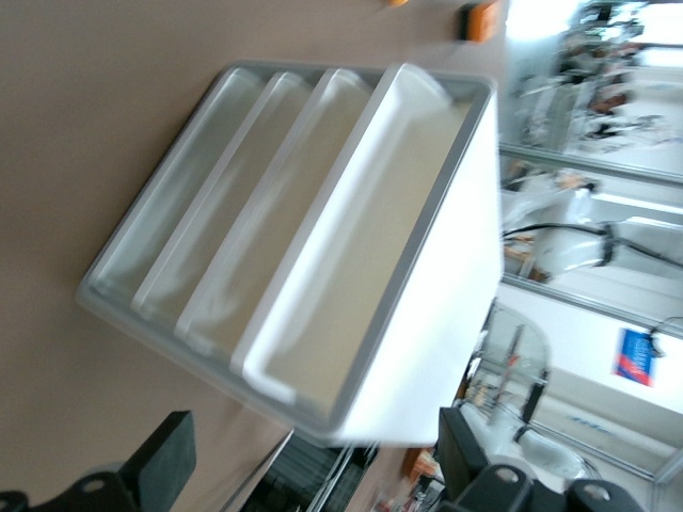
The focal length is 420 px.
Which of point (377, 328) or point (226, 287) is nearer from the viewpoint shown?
point (377, 328)

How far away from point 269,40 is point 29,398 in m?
0.445

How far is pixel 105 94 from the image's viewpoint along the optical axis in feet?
1.144

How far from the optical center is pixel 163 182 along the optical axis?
40.1 centimetres

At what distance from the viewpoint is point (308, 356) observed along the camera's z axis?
27.6 centimetres

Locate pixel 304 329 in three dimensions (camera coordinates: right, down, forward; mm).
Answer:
(-28, 48, 291)

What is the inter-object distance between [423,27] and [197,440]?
32.81 inches

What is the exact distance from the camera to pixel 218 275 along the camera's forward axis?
12.31 inches

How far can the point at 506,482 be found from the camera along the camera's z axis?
0.330 feet

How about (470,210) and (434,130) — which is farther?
(470,210)

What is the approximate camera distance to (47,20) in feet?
0.992

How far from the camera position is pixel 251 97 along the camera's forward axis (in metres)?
0.435

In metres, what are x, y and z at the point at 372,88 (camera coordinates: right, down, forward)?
(0.025, -0.155, 0.371)

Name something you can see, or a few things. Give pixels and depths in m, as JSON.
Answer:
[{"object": "drawer", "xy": [352, 245], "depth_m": 0.313}]

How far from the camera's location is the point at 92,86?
1.113ft

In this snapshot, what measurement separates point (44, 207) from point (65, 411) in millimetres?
202

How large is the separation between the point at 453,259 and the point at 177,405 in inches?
15.70

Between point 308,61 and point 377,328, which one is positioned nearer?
point 377,328
